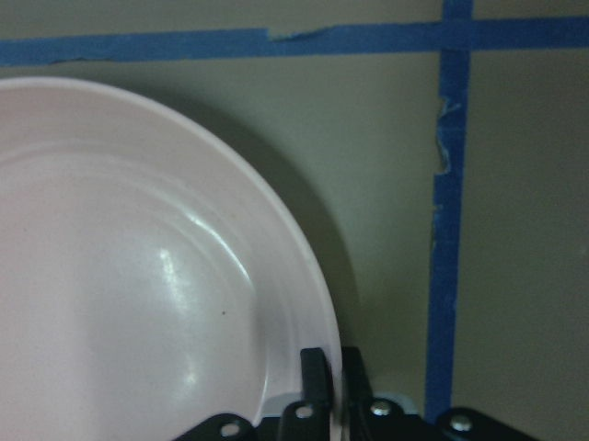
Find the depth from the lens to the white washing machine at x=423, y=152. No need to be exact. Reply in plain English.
I can't answer that: there isn't a white washing machine in the photo.

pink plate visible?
Yes

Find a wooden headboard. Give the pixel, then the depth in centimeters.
This image doesn't seem to have a wooden headboard in it.

